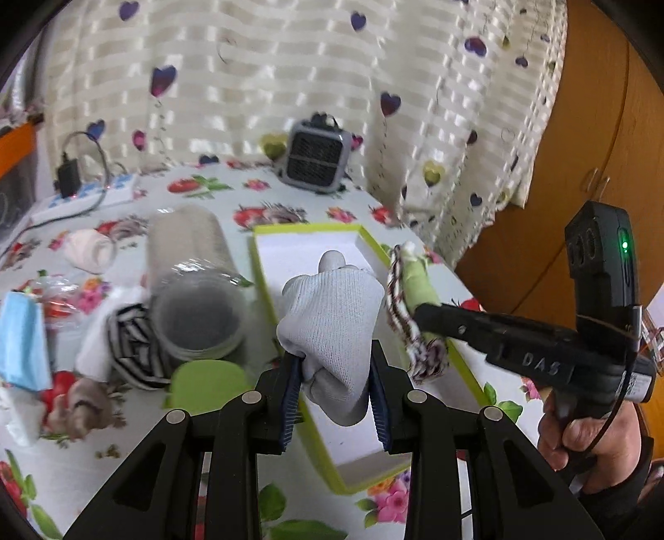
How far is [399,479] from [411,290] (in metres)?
0.153

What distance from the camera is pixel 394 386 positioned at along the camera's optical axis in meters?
0.084

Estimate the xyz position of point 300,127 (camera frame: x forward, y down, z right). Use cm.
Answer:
(39.5, -27.5, -5.5)

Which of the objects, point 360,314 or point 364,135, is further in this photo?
point 364,135

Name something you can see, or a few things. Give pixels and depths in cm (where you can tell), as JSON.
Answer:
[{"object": "bench", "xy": [137, 440]}, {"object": "empty green-rimmed tray", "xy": [266, 266]}, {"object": "white knit glove", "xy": [332, 308], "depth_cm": 10.4}]

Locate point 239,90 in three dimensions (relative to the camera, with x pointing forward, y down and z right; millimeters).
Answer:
(380, -382, -183)

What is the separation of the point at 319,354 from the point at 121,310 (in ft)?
0.564

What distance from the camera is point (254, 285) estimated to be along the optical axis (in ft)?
0.880

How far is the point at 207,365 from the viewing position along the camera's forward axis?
0.432 feet

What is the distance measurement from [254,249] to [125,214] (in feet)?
0.831

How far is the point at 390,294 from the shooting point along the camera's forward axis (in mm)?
191

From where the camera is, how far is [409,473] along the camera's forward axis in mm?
157

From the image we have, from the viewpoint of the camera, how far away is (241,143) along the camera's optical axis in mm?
476

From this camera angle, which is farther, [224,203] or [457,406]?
[224,203]

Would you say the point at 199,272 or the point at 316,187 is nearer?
the point at 199,272

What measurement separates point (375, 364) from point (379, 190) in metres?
0.623

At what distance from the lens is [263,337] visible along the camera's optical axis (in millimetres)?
225

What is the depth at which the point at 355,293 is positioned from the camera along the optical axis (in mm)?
111
